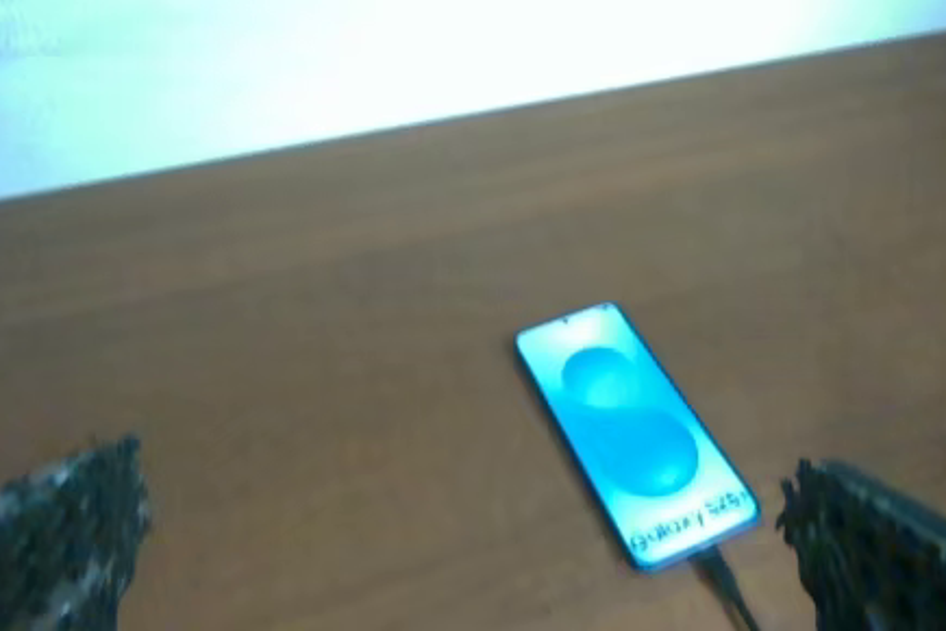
Input: What is the longest measurement of the phone at (x=679, y=501)?
A: 8.0 centimetres B: 15.4 centimetres
Output: B
